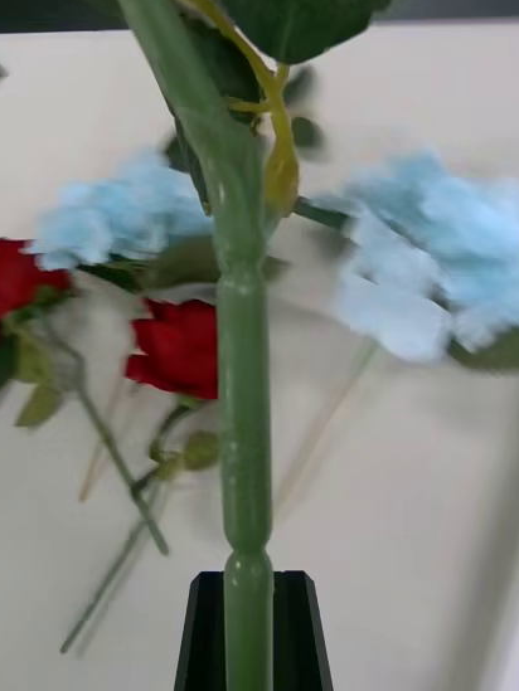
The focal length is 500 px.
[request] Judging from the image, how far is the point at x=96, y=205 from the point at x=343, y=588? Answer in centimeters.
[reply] Roughly 32.2 cm
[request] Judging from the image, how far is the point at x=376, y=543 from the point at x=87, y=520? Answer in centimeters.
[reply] Roughly 24.2 cm
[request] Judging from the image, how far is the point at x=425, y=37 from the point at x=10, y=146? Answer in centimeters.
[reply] Roughly 43.4 cm
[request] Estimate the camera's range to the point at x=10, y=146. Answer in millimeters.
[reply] Roughly 536 mm
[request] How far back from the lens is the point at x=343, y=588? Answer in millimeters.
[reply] Roughly 346 mm
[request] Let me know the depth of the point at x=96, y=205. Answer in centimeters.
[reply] Roughly 35.2 cm
